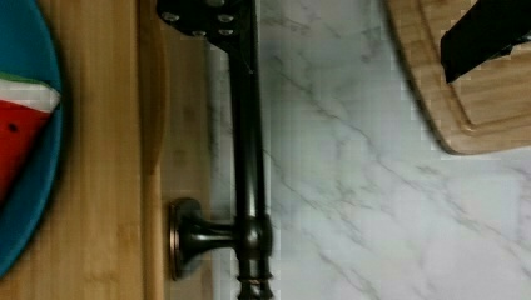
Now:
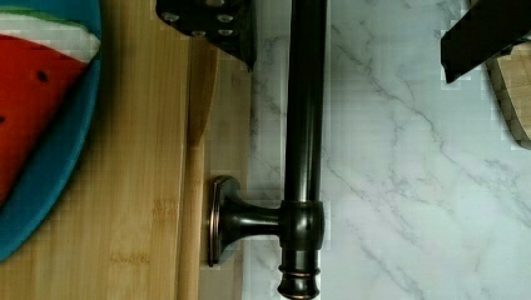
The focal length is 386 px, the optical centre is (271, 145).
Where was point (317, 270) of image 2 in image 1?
[268, 276]
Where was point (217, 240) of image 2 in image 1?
[178, 256]
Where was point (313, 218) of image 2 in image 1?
[262, 230]
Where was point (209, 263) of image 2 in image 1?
[173, 277]
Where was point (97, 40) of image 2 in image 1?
[57, 93]
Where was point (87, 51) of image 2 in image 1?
[47, 102]
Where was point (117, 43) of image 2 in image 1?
[77, 91]
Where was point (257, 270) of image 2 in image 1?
[226, 280]
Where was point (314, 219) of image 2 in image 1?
[264, 231]
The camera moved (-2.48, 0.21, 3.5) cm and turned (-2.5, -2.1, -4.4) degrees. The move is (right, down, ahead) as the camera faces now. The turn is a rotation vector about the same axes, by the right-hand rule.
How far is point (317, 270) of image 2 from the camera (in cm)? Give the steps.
Match in image 1: (268, 276)
Lens distortion: small
Corrected for the turn = (268, 276) rotated by (2.5, 2.1, 4.4) degrees = (273, 257)
Disparity in x = 273 - 317 = -44 px
Pixels from centre = 273 - 271 = 2 px
Depth = (focal length * move right - pixels from centre * move ahead) / disparity = (386 * (-2.48) - 2 * 3.5) / (-44) = (-957.28 - 7) / (-44) = -964.28 / (-44) = 21.9 cm
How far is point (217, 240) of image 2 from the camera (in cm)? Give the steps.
Match in image 1: (178, 256)
Lens distortion: small
Corrected for the turn = (178, 256) rotated by (2.5, 2.1, 4.4) degrees = (186, 230)
Disparity in x = 186 - 217 = -31 px
Pixels from centre = 186 - 271 = -85 px
Depth = (focal length * move right - pixels from centre * move ahead) / disparity = (386 * (-2.48) - (-85) * 3.5) / (-31) = (-957.28 - (-297.5)) / (-31) = -659.78 / (-31) = 21.3 cm
